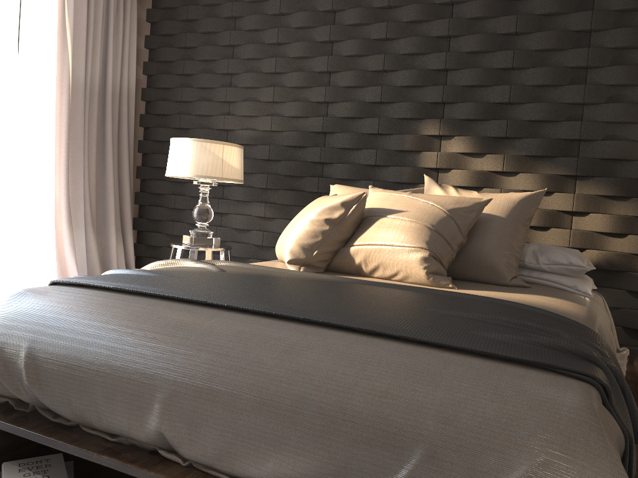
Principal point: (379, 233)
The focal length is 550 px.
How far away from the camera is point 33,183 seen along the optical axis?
347 cm

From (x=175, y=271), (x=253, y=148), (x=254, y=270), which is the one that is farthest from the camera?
(x=253, y=148)

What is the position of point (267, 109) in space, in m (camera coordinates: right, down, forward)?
(-0.77, -0.86, 3.80)

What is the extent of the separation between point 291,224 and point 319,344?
123 centimetres

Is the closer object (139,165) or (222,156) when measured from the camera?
(222,156)

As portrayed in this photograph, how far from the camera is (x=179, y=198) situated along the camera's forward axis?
4.07 metres

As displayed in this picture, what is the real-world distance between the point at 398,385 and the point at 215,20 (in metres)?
3.53

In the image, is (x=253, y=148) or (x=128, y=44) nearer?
(x=253, y=148)

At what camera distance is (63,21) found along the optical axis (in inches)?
139

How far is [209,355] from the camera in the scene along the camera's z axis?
135 cm

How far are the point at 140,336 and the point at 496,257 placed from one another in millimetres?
1552

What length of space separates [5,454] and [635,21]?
334 centimetres

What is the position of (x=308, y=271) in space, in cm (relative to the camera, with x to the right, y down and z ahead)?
(-30, 16, 234)

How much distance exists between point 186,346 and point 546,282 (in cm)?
180

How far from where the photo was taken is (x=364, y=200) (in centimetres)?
239

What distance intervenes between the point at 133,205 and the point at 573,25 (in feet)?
11.2

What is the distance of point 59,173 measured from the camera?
141 inches

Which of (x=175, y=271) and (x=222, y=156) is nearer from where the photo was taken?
(x=175, y=271)

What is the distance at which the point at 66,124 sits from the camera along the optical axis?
357cm

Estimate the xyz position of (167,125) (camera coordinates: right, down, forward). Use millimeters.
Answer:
(-1594, -817, 4137)

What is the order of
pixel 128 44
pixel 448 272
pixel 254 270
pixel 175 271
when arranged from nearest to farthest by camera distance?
pixel 175 271
pixel 254 270
pixel 448 272
pixel 128 44

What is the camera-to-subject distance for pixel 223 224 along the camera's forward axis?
13.0 ft

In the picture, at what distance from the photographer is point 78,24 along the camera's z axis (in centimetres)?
368
